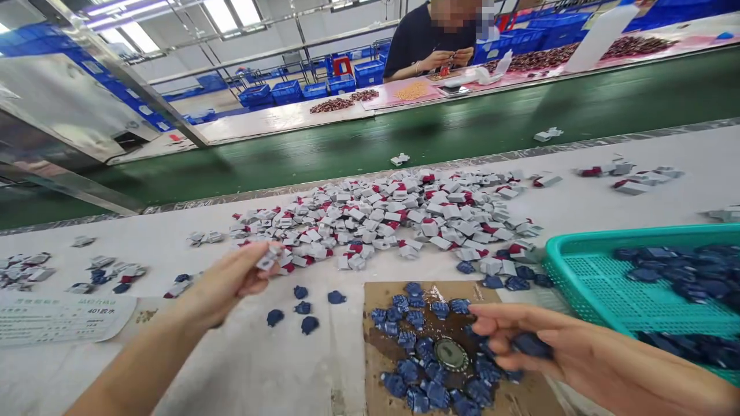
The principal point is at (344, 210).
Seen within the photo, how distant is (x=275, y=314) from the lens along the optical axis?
0.241 m

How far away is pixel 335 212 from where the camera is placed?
0.288 m

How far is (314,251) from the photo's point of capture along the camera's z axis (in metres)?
0.265

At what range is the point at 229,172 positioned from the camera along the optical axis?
24.91 inches

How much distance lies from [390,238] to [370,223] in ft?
0.139

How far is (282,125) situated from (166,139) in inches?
25.94

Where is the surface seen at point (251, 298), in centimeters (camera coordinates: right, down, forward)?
(-13.5, 17.0, 26.6)

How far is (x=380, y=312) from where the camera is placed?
0.707ft

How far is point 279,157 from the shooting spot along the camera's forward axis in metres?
0.602

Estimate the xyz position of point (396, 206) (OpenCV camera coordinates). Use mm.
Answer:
(79, -8, 276)

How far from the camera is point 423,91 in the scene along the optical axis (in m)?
0.721

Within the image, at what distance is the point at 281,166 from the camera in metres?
0.587

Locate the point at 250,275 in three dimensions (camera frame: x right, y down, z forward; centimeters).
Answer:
(-10.0, 9.1, 19.5)

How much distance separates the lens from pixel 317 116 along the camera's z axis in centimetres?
74.3

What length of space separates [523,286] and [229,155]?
859mm

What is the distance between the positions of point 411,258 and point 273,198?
1.031ft

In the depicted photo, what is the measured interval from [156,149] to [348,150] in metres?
0.923

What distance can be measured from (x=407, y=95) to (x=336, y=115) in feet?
0.978
